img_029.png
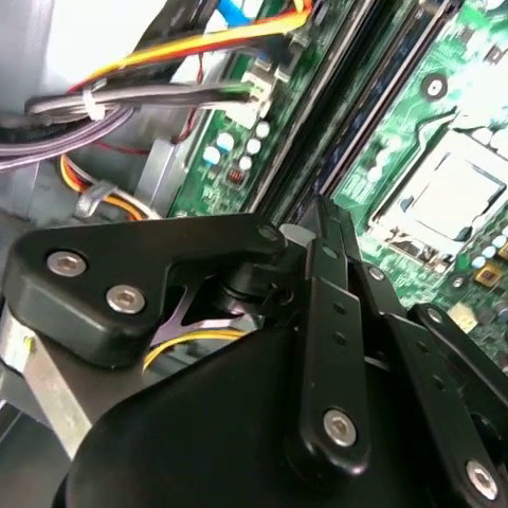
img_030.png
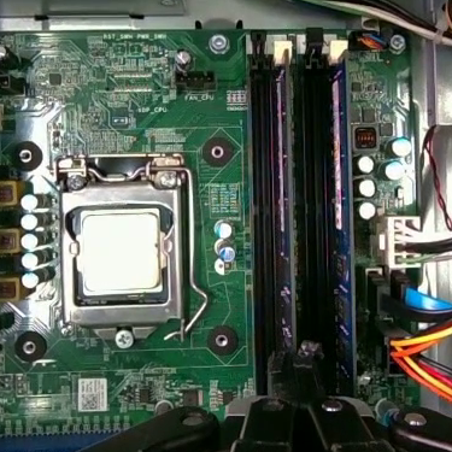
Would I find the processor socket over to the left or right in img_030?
left

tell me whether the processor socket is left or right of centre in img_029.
right

